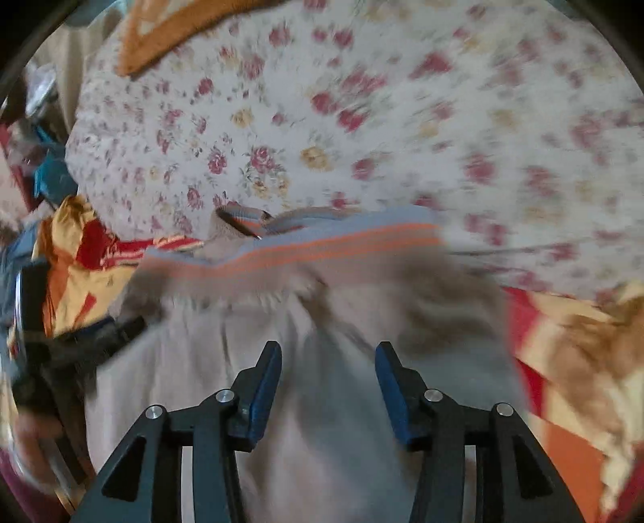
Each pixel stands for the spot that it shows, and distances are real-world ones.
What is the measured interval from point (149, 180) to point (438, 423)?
1.422 ft

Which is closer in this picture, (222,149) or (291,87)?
(291,87)

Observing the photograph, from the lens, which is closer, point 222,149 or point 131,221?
point 222,149

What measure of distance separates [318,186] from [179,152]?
0.21 meters

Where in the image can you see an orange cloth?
(169,36)

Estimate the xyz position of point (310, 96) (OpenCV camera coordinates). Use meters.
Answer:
(-0.013, -0.181, 0.188)

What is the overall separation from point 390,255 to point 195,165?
0.26 meters

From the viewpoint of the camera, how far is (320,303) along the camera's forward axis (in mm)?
181

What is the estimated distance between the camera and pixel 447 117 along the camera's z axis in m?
0.16

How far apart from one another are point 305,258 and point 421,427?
162mm

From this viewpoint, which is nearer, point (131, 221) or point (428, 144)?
point (428, 144)

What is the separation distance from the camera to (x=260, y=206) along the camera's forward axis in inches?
9.67

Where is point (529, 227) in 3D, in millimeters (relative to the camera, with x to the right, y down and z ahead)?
(187, -53, 165)

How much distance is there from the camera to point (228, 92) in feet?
0.68

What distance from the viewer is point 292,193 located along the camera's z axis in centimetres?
22.8

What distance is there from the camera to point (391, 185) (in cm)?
19.7

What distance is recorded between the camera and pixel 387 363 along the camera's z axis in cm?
9.7

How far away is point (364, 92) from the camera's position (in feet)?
0.57
